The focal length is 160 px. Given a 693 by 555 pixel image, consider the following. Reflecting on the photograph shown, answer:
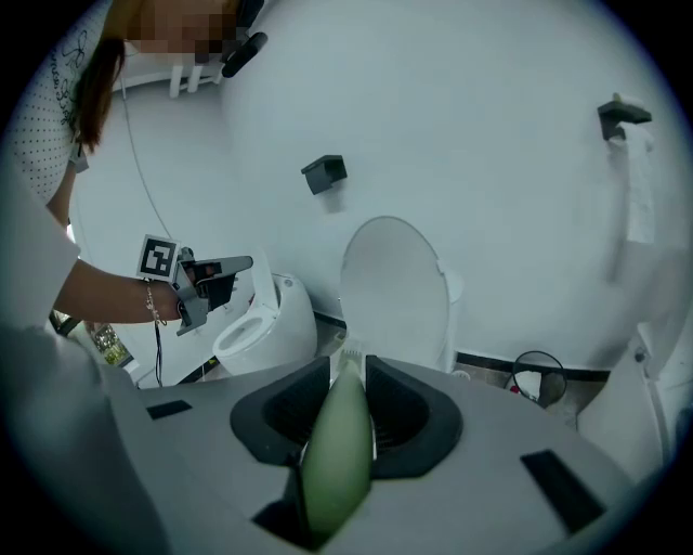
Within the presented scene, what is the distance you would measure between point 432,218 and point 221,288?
0.655 m

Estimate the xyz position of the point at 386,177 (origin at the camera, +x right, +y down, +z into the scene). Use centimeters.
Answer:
(14.6, -38.0, 56.1)

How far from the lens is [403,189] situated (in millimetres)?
546

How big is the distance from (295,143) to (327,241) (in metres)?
0.574

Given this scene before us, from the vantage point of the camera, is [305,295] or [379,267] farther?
[305,295]

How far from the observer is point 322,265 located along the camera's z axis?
40.91 inches

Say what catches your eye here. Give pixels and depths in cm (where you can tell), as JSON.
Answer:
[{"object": "green handle", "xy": [338, 456]}, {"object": "raised lid", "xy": [395, 294], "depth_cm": 44.1}]

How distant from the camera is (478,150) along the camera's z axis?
0.339 metres

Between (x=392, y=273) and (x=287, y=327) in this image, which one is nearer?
(x=392, y=273)

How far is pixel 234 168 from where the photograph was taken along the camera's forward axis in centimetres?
114.3

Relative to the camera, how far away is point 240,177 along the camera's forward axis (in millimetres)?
1188

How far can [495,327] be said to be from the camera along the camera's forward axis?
0.548 metres

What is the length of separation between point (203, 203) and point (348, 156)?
1257 millimetres

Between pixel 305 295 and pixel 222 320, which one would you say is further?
pixel 222 320

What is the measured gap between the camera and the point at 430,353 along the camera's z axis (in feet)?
1.338

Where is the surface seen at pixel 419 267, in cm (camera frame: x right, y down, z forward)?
(17.2, -2.3, 37.4)

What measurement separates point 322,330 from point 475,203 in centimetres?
125.6

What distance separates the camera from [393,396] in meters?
0.072
